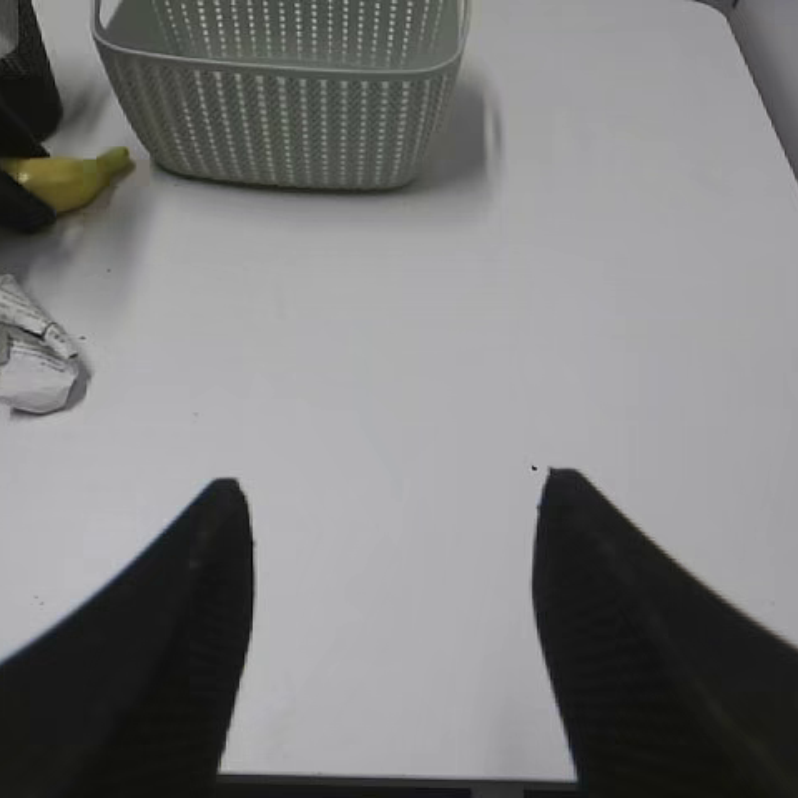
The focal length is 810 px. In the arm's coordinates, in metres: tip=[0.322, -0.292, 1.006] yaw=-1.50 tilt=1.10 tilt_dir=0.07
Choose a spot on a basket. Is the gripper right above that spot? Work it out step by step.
Basket: at (288, 100)
Spot straight below the gripper: below the picture
Gap right in the picture ≈ -0.052 m
Gap up in the picture ≈ 0.326 m
Picture right, in the arm's axes = (cos(yaw), sin(yaw)) = (cos(-1.50), sin(-1.50)) = (0.071, -0.997)
Picture up, in the arm's axes = (-sin(yaw), cos(yaw)) = (0.997, 0.071)
Move = gap right · picture right + gap up · picture up = -0.052 · (0.071, -0.997) + 0.326 · (0.997, 0.071) = (0.321, 0.075) m
Target = tip + move = (0.322, -0.292) + (0.321, 0.075) = (0.643, -0.217) m
Distance to move = √(0.321² + 0.075²) = 0.330 m
Lined up (within 0.02 m)? 0.330 ≥ 0.02, so no
